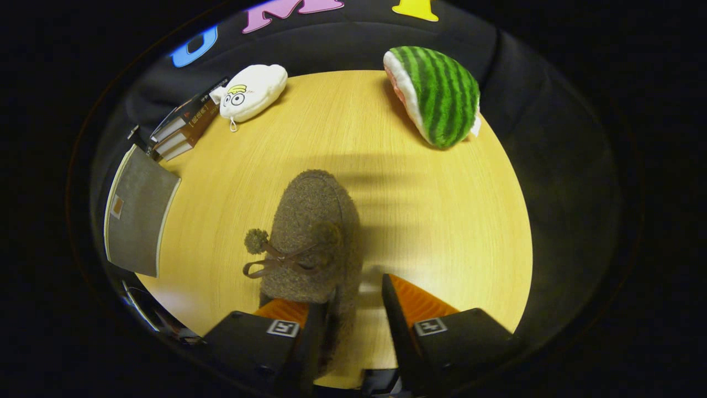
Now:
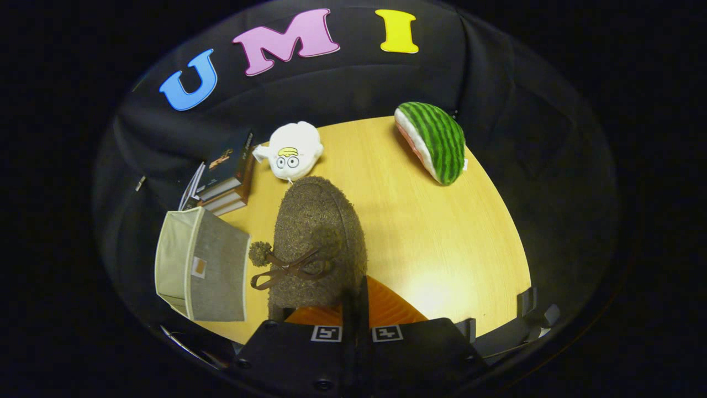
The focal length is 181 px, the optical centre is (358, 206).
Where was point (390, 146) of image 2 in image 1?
[372, 94]
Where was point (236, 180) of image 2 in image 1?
[182, 120]
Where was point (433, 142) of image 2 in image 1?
[423, 77]
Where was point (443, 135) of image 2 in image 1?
[442, 74]
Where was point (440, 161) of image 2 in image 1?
[432, 104]
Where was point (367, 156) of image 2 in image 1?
[334, 100]
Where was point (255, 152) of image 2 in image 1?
[212, 93]
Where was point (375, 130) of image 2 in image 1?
[363, 80]
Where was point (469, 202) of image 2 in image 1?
[469, 180]
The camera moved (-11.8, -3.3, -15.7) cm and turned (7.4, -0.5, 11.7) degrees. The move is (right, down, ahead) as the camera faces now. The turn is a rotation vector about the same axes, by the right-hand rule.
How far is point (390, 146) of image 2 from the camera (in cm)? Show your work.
In image 1: (372, 94)
Lens distortion: too large to triangulate
Estimated depth: about 51.1 cm
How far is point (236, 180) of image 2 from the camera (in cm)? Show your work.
In image 1: (182, 120)
Lens distortion: too large to triangulate
Estimated depth: about 38.4 cm
